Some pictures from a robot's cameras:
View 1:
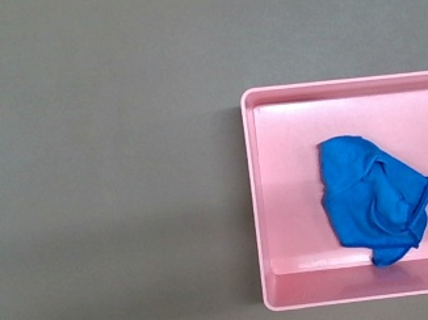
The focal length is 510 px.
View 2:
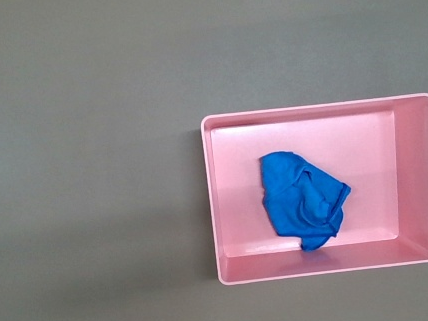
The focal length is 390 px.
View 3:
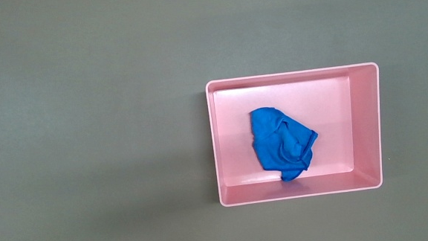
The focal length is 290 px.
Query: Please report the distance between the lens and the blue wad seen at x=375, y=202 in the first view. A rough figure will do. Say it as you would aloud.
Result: six hundred twenty-one millimetres
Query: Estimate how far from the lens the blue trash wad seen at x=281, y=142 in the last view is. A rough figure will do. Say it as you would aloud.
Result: six hundred twenty-one millimetres
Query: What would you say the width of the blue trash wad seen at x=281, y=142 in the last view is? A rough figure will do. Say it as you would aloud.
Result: one hundred fifty-one millimetres
